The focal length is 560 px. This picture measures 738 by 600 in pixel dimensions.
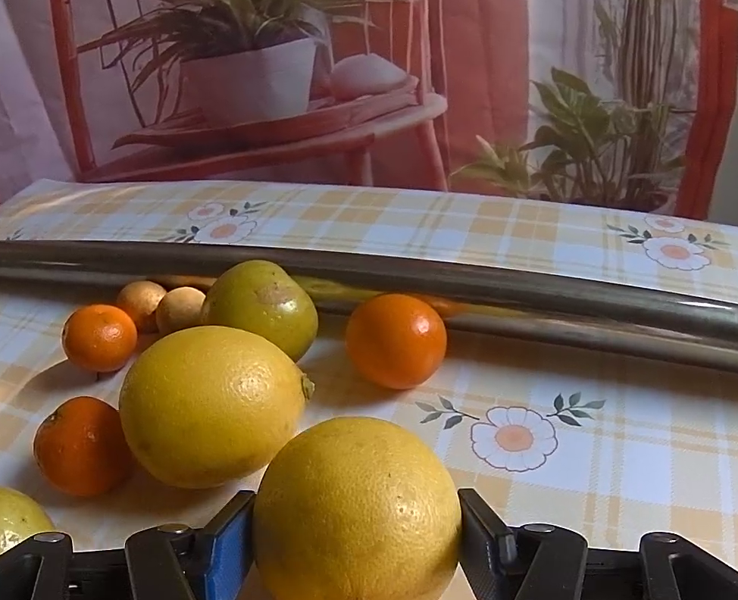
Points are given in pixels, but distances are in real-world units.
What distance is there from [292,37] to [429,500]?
1.807ft

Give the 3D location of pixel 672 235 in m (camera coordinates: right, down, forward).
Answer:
(0.177, -0.042, 0.297)

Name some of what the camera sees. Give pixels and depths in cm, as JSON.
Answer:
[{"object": "big yellow citrus", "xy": [357, 523], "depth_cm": 10.3}, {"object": "tube", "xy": [535, 293], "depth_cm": 21.8}]

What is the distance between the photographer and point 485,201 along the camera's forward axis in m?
0.35

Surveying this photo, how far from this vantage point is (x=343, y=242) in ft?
1.05

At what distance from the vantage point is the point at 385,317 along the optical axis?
209mm

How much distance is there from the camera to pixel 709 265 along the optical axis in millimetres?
270

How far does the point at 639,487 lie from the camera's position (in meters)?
0.17

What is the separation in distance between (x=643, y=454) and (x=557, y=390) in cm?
4.3

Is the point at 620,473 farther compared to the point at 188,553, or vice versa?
the point at 620,473

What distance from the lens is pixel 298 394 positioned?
0.600 ft

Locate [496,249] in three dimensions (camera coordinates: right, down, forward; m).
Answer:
(0.068, -0.028, 0.296)

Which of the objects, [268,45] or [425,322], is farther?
[268,45]

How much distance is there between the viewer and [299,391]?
183 millimetres

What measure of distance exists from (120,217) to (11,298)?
0.11m

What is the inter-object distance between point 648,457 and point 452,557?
0.11 meters

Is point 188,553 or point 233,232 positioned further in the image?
point 233,232

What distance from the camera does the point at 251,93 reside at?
57.1 cm
